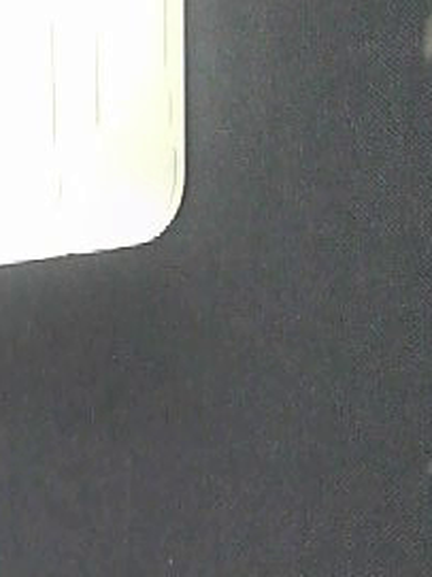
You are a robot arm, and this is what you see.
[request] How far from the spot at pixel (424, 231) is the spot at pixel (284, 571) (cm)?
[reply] About 11.3 cm.
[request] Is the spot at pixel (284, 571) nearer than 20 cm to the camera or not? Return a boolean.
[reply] False
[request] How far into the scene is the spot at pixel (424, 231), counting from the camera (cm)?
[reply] 35.3 cm, roughly.
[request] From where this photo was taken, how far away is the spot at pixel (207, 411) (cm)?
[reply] 40.4 cm.
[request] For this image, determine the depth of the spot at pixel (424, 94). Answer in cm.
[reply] Depth: 35.1 cm.
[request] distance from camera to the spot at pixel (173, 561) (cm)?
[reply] Close to 41.7 cm.
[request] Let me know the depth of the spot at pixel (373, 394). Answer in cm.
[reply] Approximately 36.5 cm.
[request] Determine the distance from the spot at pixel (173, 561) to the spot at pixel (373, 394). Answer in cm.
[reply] Just about 9.7 cm.
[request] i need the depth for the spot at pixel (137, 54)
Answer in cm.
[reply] It's 38.5 cm away.
